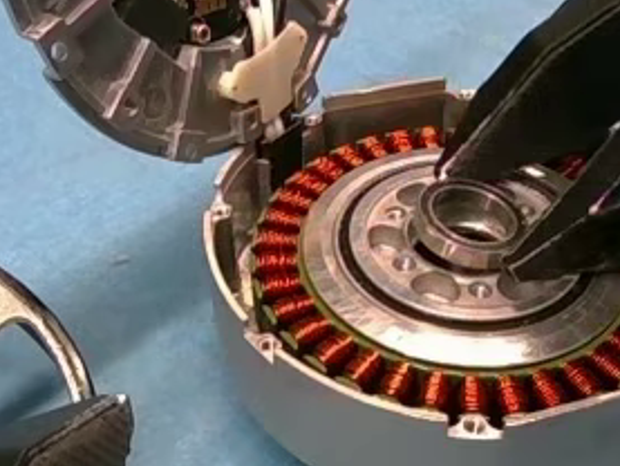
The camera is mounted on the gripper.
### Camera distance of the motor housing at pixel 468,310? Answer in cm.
14.7 cm

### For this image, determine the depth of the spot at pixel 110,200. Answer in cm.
21.1 cm

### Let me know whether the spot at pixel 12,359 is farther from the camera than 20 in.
no

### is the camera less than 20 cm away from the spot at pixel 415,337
yes

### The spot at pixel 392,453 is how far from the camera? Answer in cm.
13.2 cm

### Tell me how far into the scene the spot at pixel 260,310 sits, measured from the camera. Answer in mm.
152 mm

